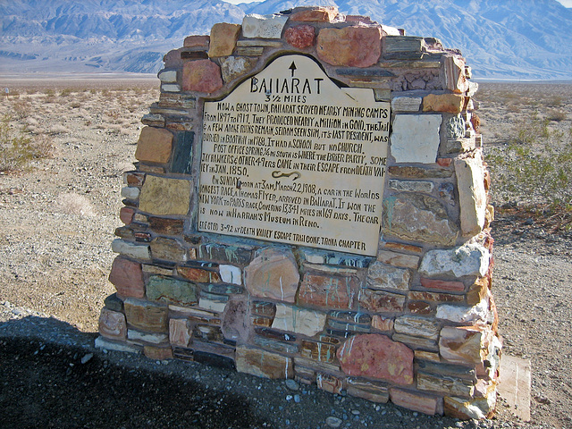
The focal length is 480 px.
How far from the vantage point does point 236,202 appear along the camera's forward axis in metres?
3.24

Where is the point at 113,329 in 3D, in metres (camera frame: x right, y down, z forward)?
(-1.29, 0.86, 3.58)

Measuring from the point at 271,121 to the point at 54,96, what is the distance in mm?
26827

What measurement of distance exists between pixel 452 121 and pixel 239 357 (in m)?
2.05

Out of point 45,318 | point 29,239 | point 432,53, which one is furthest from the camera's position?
point 29,239

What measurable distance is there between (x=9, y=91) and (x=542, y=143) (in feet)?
93.6

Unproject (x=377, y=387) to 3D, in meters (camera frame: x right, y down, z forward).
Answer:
(0.57, 1.07, 2.96)

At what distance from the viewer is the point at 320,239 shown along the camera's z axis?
120 inches

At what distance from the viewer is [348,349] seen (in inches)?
117

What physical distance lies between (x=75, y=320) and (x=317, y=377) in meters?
2.25

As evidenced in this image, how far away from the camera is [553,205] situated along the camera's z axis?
7.02 metres

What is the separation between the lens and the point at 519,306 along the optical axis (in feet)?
14.7

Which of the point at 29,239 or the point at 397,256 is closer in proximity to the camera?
the point at 397,256

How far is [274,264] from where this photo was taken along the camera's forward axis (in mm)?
3096

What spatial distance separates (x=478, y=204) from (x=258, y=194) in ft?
4.44

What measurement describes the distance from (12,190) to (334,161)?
7188mm

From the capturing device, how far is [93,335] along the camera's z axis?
382 cm

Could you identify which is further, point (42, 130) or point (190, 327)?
point (42, 130)

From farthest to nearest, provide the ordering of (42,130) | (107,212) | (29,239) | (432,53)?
(42,130) > (107,212) > (29,239) > (432,53)

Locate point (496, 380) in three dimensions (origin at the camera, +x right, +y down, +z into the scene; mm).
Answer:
(1372, 1081, 3125)

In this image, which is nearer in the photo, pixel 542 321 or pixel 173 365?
pixel 173 365

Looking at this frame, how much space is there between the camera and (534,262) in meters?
5.53

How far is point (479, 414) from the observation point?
280cm
